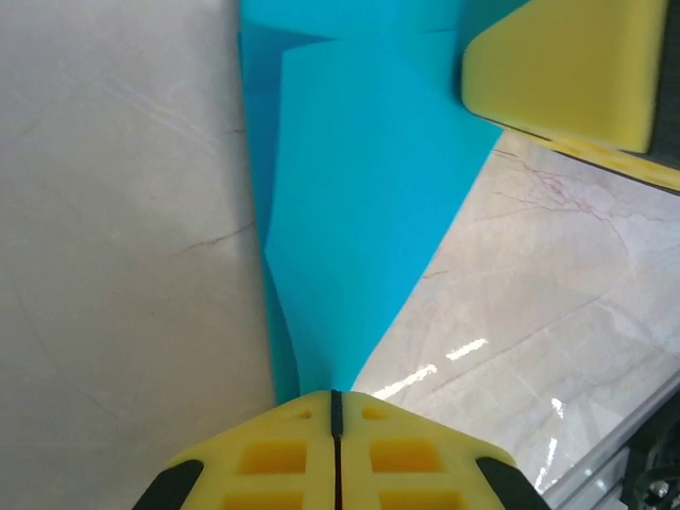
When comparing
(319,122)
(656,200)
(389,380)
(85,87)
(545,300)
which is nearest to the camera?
(85,87)

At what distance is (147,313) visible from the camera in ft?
0.241

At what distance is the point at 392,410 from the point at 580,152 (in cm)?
7.0

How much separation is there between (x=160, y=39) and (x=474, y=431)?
0.145m

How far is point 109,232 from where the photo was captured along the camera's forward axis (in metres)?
0.067

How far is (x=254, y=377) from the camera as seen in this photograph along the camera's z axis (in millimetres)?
89

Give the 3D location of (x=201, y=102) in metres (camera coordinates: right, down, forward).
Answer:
(-0.022, -0.026, 0.069)

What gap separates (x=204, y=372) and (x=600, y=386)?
0.194m

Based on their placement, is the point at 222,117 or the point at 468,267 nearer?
the point at 222,117

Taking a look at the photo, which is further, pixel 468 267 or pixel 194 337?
pixel 468 267

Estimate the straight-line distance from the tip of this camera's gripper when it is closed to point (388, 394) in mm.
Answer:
26

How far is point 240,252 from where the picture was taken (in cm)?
8.0

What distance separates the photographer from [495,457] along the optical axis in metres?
0.063

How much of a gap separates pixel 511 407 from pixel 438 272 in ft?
0.251

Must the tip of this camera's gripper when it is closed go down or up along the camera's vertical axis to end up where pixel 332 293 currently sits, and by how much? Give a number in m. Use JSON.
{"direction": "up", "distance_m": 0.027}

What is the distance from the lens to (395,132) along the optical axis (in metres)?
0.090

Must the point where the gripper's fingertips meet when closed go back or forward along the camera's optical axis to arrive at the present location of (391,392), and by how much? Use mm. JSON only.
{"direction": "forward", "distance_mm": 22}

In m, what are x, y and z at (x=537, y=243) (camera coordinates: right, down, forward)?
(0.066, -0.004, 0.135)

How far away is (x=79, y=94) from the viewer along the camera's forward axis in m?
0.060

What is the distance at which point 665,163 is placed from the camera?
6.9 centimetres

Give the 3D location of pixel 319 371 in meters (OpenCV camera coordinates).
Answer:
(-0.003, 0.026, 0.094)

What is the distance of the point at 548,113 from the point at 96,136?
7.9 centimetres

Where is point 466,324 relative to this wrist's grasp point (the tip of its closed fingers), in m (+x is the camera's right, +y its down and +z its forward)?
(0.039, -0.015, 0.032)

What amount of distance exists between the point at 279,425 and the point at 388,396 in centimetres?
4.8

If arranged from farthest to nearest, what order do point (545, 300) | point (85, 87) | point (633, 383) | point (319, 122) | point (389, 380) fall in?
1. point (633, 383)
2. point (545, 300)
3. point (389, 380)
4. point (319, 122)
5. point (85, 87)

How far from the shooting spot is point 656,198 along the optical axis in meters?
0.175

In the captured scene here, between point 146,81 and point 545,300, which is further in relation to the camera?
point 545,300
